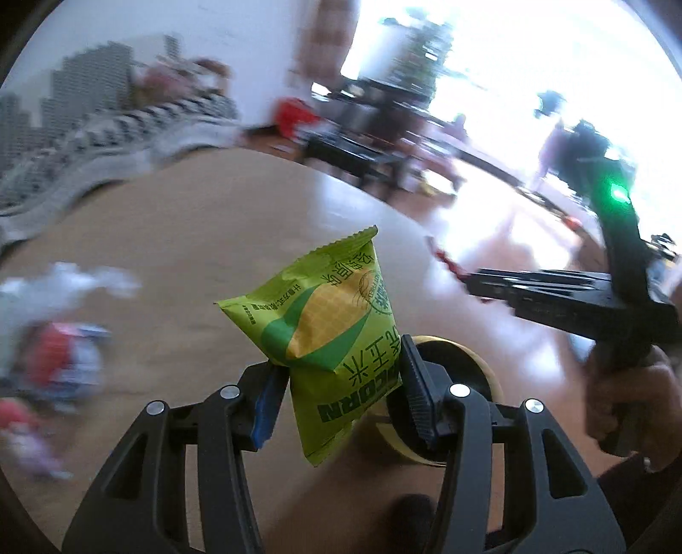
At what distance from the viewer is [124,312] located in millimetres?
173

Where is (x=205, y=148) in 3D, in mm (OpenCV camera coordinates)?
(-548, -513, 853)

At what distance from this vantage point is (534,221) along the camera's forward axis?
6.207 feet

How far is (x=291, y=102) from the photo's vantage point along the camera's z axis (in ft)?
6.046

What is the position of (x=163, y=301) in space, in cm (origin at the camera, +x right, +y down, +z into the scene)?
(-15.8, 2.2, 19.3)

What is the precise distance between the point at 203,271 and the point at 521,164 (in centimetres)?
319.7

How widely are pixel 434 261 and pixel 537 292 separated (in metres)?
0.193

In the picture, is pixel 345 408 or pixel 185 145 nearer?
pixel 345 408

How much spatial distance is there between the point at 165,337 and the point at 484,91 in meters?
3.063

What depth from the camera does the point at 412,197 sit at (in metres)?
1.502

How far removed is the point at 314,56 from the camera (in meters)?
1.653

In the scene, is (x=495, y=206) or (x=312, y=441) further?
(x=495, y=206)

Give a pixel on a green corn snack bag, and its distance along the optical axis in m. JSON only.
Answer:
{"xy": [327, 324], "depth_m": 0.092}

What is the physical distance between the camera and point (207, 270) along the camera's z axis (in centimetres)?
22.9

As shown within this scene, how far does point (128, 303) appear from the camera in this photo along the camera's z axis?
180mm

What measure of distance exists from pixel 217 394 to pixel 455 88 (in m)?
3.078

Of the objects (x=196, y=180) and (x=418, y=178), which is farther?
(x=418, y=178)

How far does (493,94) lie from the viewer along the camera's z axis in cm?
186.3
